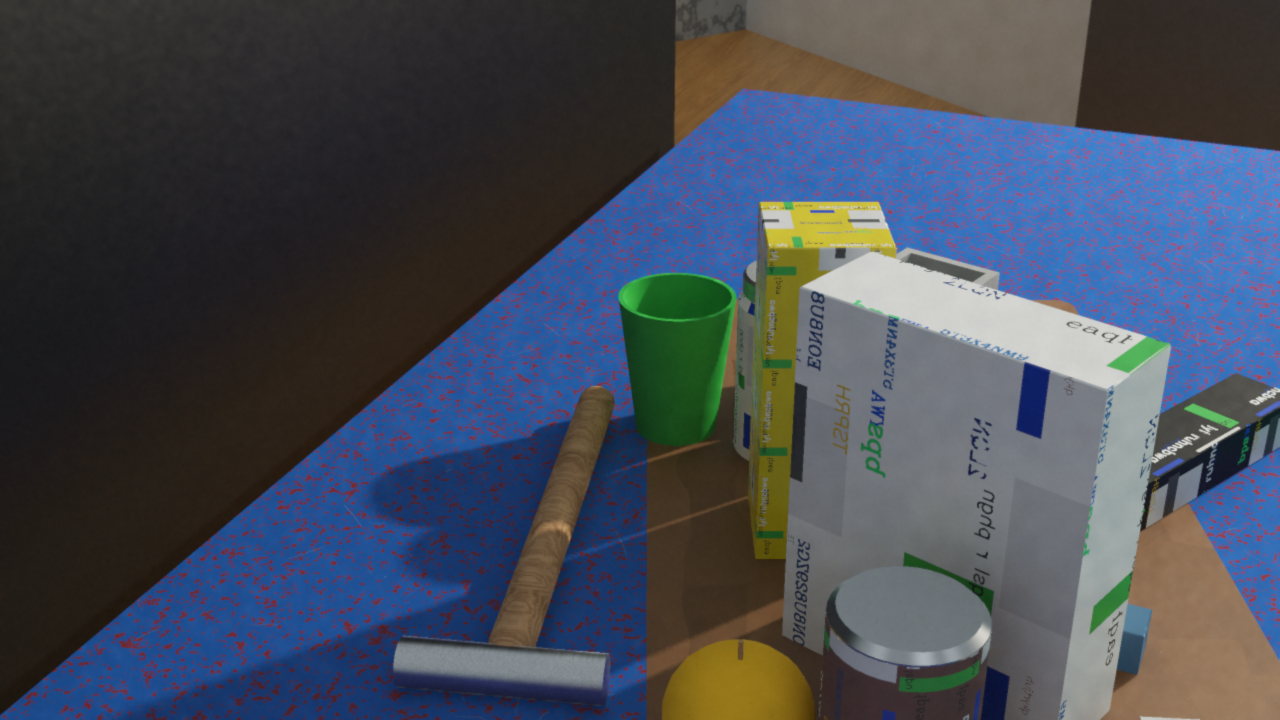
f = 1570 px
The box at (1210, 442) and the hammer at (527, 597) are 44.9 centimeters apart.
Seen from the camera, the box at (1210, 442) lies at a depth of 99.3 centimeters.
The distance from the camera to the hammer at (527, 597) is 86.1 centimeters.
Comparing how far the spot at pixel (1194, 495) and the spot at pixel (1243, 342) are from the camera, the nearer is the spot at pixel (1194, 495).
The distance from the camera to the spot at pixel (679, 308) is 108.1 centimeters.
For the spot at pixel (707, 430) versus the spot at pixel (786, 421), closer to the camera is the spot at pixel (786, 421).
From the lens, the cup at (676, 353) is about 102.0 centimeters away.
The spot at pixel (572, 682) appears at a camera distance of 80.4 centimeters.
